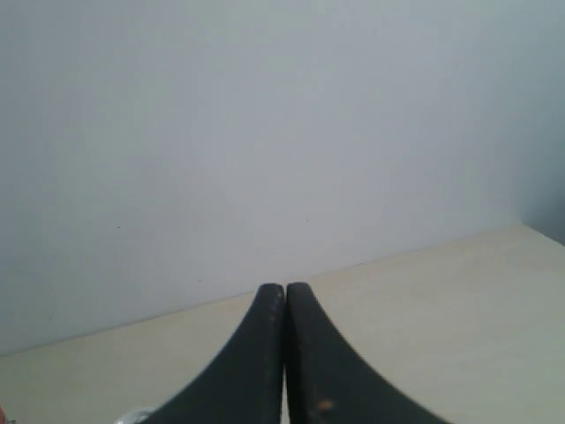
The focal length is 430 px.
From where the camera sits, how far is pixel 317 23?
0.55 meters

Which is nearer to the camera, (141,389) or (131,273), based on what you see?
(141,389)

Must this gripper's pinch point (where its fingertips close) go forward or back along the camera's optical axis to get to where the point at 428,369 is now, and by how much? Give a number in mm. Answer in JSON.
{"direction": "forward", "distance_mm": 343}

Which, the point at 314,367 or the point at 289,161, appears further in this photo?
the point at 289,161

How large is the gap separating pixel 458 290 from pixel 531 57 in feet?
1.08

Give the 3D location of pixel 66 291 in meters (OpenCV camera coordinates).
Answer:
(-0.339, 0.152, 0.693)

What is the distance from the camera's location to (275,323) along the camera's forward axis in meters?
0.09

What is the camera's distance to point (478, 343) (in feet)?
1.59

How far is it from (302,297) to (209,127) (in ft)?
1.70

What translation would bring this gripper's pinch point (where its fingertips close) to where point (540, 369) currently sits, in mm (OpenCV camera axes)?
(253, 138, 310)

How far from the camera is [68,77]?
55.8 cm

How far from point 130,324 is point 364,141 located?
47.5 cm

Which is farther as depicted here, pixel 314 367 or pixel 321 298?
pixel 321 298

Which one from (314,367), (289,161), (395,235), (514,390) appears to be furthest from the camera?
(395,235)

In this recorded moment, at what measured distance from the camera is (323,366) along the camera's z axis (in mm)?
77

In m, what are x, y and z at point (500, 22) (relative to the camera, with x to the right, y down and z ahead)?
(0.286, -0.224, 0.572)

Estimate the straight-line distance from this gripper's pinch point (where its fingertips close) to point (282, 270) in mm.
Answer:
598

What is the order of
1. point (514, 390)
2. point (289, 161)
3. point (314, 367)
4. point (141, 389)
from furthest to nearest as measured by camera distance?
point (289, 161)
point (141, 389)
point (514, 390)
point (314, 367)

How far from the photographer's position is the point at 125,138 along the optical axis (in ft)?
1.96

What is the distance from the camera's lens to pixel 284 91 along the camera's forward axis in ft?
1.93

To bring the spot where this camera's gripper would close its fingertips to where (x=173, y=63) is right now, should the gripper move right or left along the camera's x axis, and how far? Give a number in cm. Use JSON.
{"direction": "left", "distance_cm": 14.0}

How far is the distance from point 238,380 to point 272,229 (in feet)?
1.98

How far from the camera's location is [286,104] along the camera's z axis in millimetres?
595

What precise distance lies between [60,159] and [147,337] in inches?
11.42

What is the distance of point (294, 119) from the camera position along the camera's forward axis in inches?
23.83

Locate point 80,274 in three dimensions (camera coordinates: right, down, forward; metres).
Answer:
(-0.312, 0.124, 0.683)

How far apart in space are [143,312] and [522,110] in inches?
25.92
